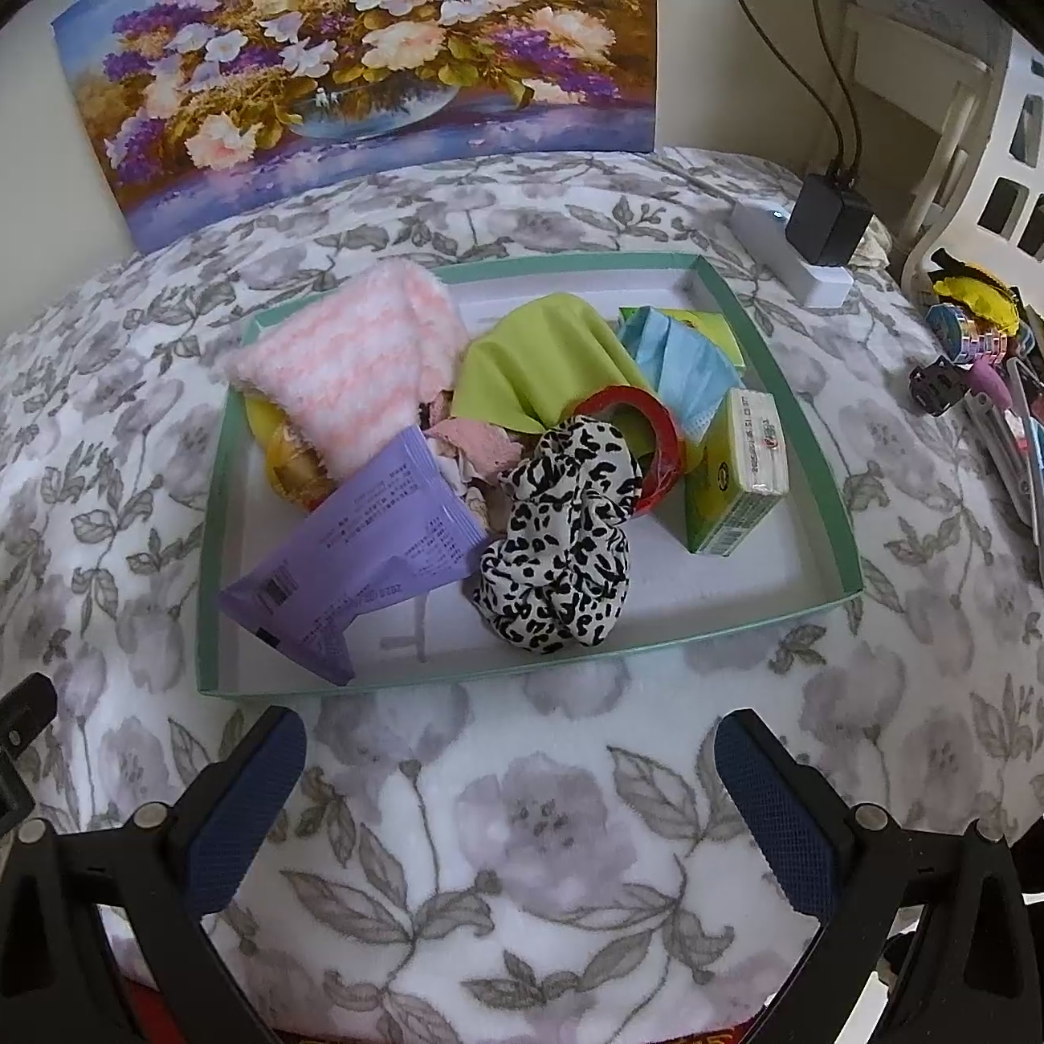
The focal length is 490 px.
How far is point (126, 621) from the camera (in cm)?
21.8
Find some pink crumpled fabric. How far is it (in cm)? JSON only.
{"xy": [473, 449], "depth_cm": 18.8}
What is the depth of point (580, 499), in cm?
16.7
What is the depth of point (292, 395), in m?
0.171
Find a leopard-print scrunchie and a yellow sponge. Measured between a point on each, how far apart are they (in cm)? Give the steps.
Leopard-print scrunchie: pixel (562, 529), depth ≈ 16.5 cm
Yellow sponge: pixel (259, 418), depth ≈ 21.7 cm
Gap across the image ≈ 15.5 cm
Depth gap = 21.7 - 16.5 = 5.2 cm
Distance = sqrt(gap across the image^2 + depth gap^2) = sqrt(15.5^2 + 5.2^2) = 16.3 cm
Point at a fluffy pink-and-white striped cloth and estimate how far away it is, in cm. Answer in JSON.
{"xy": [344, 370], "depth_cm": 17.7}
